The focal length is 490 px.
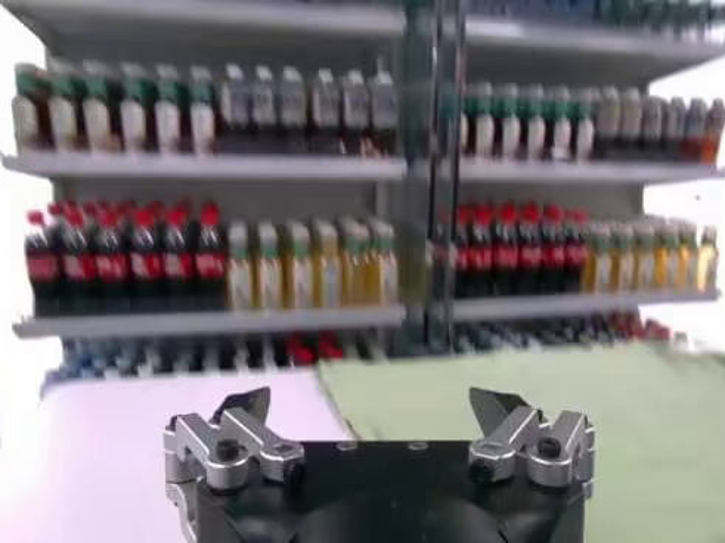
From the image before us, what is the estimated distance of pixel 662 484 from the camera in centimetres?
34.9

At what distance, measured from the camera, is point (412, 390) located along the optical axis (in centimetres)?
46.7

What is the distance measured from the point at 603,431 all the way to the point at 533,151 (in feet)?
2.044

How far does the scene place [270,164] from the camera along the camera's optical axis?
789mm

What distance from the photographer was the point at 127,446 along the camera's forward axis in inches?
14.28

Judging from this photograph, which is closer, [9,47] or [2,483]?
[2,483]

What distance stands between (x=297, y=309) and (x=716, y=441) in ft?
1.843

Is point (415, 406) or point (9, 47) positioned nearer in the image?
point (415, 406)

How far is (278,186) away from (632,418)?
804 mm

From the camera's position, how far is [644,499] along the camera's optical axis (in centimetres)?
33.3

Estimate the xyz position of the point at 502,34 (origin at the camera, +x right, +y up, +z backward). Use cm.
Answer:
(24.7, 41.8, -87.5)

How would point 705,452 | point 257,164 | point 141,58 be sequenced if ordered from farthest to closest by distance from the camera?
point 141,58, point 257,164, point 705,452

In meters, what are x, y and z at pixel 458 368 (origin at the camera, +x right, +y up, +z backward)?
(0.100, -0.101, -0.512)

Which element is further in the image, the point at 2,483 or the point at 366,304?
the point at 366,304

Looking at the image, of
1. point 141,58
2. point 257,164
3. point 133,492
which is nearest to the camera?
point 133,492

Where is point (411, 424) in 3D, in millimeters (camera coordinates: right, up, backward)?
(41, -130, -414)

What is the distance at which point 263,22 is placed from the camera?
0.795 metres

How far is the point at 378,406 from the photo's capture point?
0.438 metres

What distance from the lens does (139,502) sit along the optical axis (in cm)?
30.5

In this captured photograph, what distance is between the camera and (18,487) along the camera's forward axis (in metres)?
0.314

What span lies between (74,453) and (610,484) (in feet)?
1.279

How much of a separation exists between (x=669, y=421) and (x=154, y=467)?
0.426 m

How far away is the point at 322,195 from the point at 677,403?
30.47 inches
